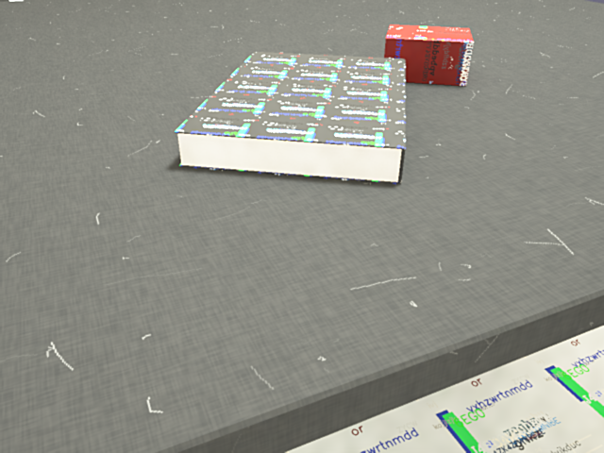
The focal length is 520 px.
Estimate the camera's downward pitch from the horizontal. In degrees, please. Approx. 32°
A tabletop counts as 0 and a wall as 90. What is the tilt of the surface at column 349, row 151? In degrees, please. Approx. 89°
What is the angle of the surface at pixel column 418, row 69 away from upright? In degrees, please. Approx. 0°
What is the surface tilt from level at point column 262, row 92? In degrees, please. Approx. 0°
